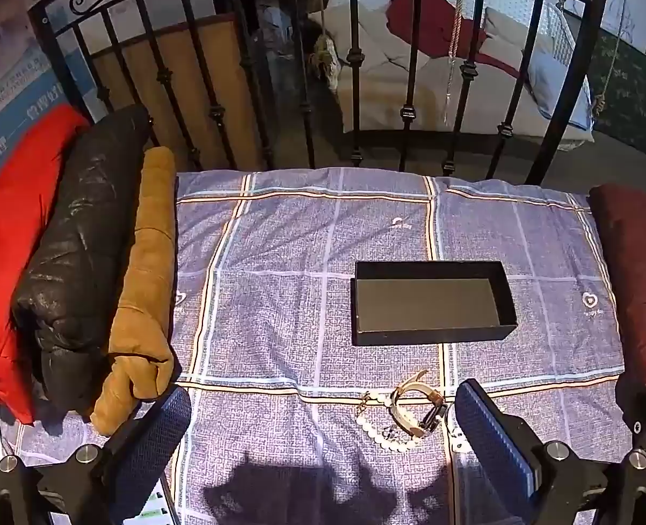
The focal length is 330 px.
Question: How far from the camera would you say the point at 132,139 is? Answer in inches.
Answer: Approximately 17.4 inches.

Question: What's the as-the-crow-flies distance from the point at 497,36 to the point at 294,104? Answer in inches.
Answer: About 44.1 inches.

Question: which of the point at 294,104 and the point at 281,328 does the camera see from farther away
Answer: The point at 294,104 is further away.

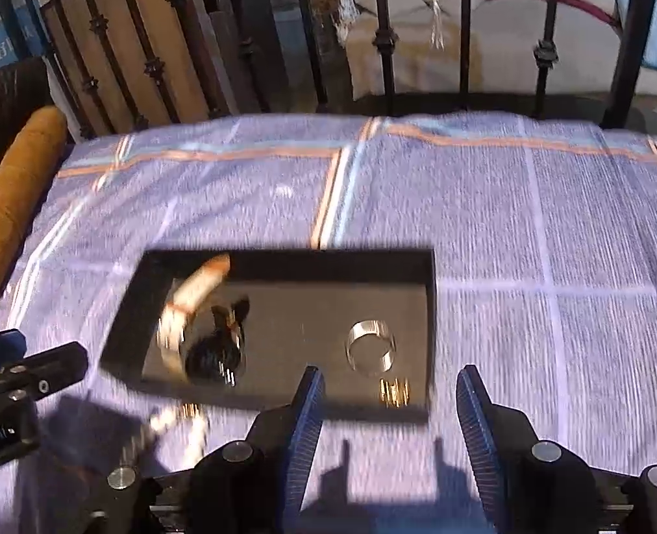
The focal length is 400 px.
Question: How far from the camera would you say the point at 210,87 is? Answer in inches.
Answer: Approximately 26.5 inches.

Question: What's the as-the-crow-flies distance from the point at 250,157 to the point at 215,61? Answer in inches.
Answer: About 17.9 inches.

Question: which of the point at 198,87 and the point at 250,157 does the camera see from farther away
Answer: The point at 198,87 is further away.

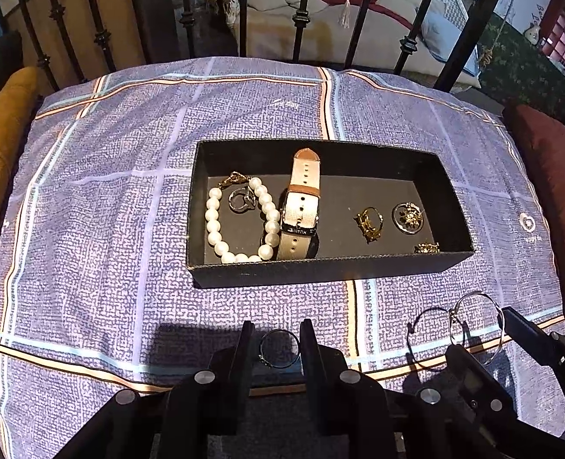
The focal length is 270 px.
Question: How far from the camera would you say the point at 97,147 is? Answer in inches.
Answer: Approximately 8.5 inches.

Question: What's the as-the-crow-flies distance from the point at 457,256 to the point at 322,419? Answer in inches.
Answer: About 6.2 inches.

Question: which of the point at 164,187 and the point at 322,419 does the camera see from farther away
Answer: The point at 164,187 is further away.

